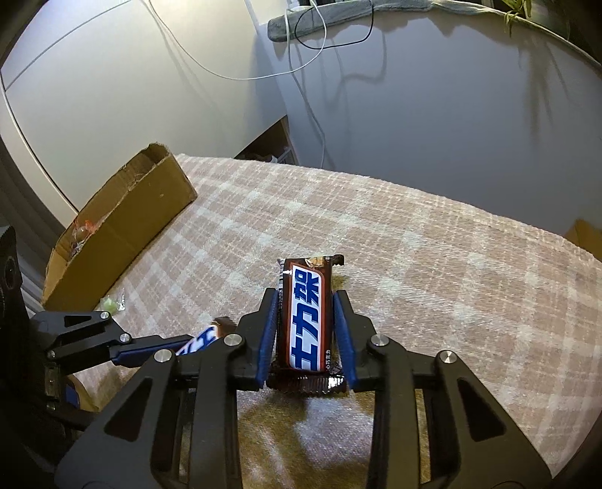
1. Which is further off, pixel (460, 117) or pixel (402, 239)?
pixel (460, 117)
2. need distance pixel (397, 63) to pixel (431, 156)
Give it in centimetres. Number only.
25.5
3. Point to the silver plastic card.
No silver plastic card in this image.
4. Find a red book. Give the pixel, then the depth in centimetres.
Not in the image.
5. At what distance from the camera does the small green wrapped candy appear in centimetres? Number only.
17.2
